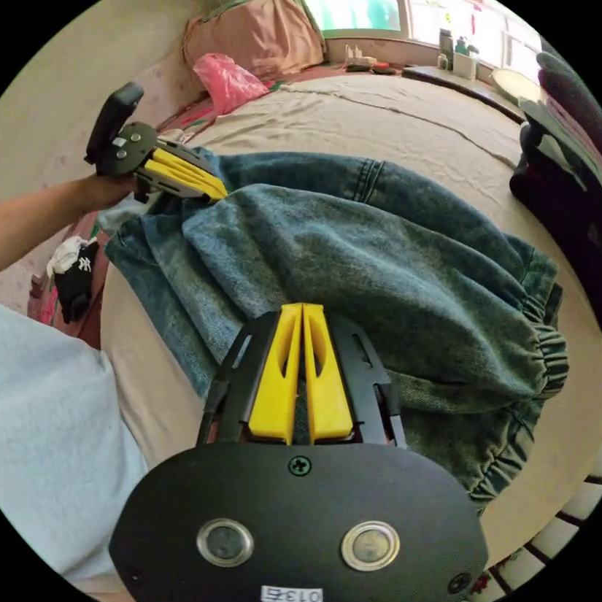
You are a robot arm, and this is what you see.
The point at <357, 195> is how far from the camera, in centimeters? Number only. 19.1
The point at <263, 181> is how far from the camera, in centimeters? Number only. 23.9
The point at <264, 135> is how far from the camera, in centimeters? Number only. 34.6
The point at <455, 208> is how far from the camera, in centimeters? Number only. 15.9
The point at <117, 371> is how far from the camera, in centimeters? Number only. 23.2
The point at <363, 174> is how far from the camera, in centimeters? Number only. 18.6
